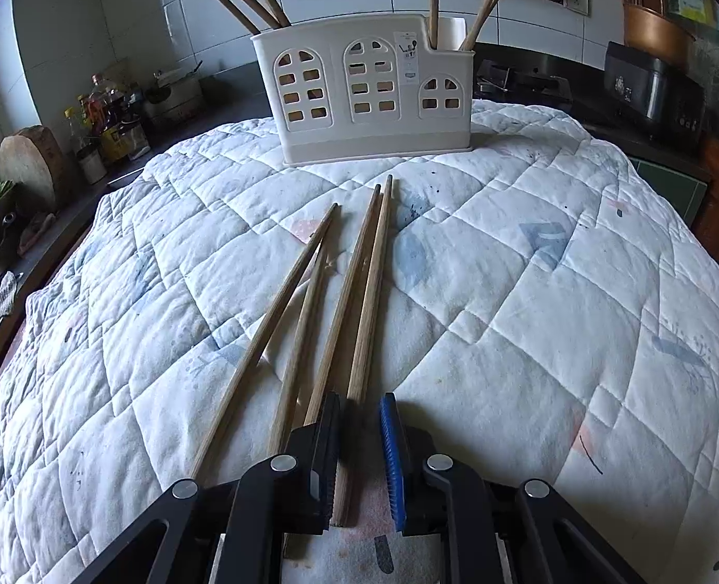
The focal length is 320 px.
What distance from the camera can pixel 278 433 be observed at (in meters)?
0.12

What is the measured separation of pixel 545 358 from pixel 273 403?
0.13 metres

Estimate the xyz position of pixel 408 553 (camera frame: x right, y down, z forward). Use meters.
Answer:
(0.018, 0.089, 0.082)

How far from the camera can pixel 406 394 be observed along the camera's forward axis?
127 millimetres

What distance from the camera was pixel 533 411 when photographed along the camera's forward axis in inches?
4.45

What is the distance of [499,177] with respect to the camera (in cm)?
24.8

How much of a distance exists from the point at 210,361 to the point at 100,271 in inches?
8.02

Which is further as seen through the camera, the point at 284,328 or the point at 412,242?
the point at 412,242

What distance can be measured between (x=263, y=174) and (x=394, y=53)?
0.563 ft

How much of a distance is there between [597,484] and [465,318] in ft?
0.34

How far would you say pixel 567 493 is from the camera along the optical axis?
0.09 meters

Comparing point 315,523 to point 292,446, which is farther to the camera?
point 292,446

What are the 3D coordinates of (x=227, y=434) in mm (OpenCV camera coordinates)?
(-57, 60, 120)

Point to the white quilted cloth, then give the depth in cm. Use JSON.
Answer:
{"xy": [540, 307], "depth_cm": 15.0}

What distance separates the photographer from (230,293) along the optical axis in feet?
0.60

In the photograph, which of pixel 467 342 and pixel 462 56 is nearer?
pixel 467 342

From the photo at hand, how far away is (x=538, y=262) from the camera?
0.17 m

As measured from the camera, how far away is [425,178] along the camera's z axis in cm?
25.2
